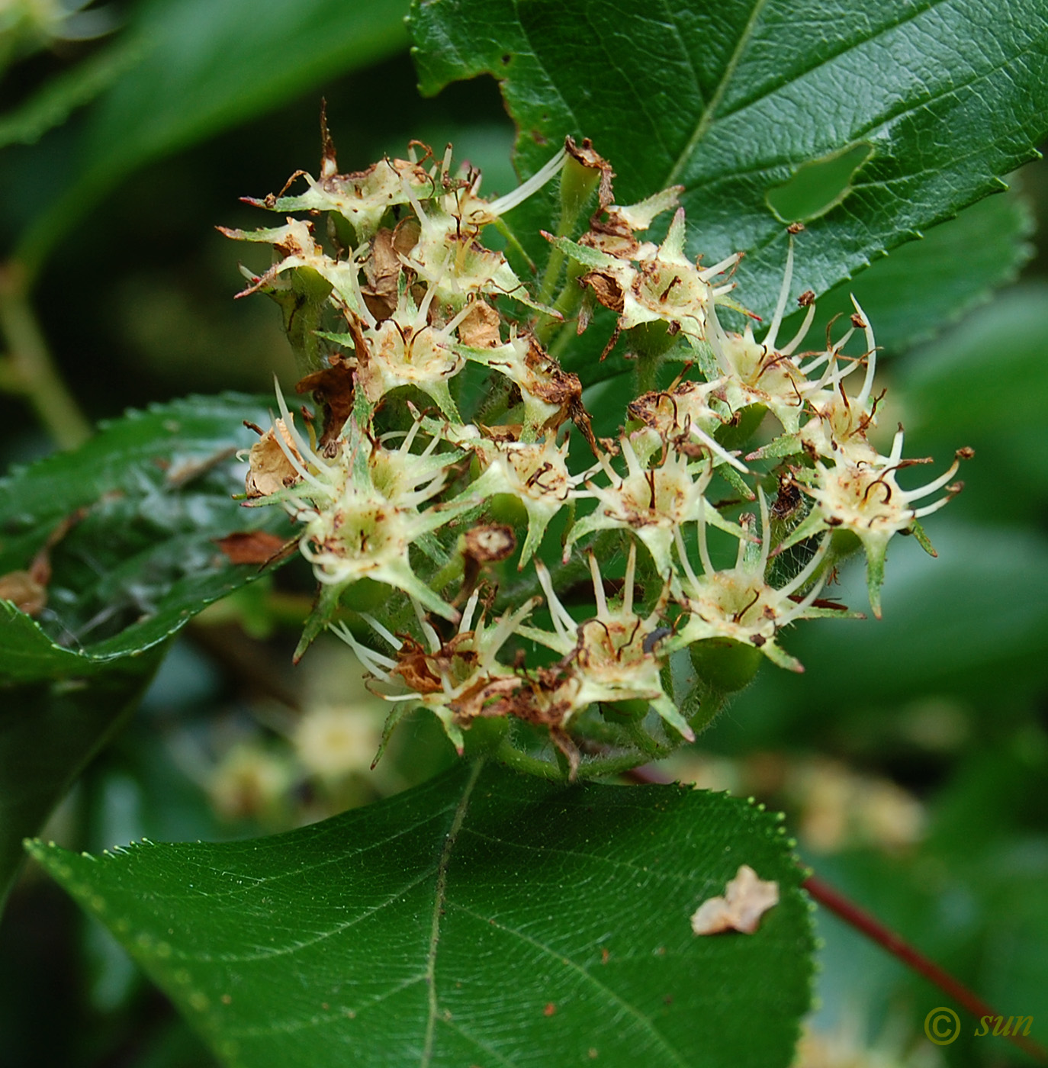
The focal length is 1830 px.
Work out which of the hawthorn flower cluster and the reddish brown stem at (880, 937) is closer to the camera. Answer in a sentence.
That would be the hawthorn flower cluster.
Is point (255, 519) nearer the camera than point (654, 506), or is it the reverse? Answer in a sentence.
The closer one is point (654, 506).
Not the pixel distance, the real one: how far is the brown dried leaf fragment at (330, 397) from the reddish brown stem at (880, 937)? Round it. Tell me briefly.
Around 8 centimeters, point to point.
Which of point (914, 265) and the brown dried leaf fragment at (330, 397) is at the greater distance from the camera? Answer in a sentence.
I think point (914, 265).
What's the camera's distance to point (897, 27)? Round it. Tell me briefly.
Roughly 16 centimeters from the viewpoint.
Could you tell me how far apart the hawthorn flower cluster at (509, 467) and point (654, 506) really are? Round it. Tell me briefly.
Looks like 1 centimeter.
I want to know how far point (255, 519) is from point (914, 265). Round it. Answer in a sentence.
It's about 8 centimeters.
